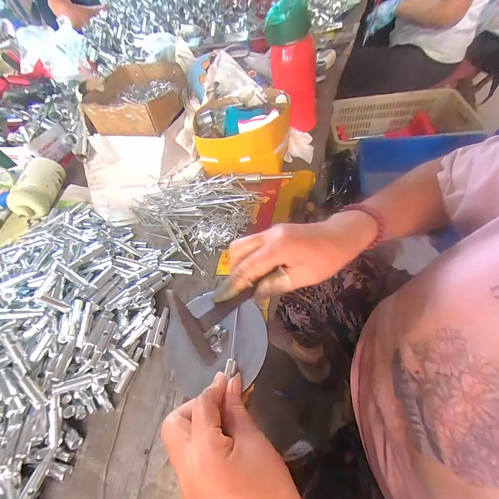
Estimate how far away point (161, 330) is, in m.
0.311
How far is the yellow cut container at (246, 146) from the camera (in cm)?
45.2
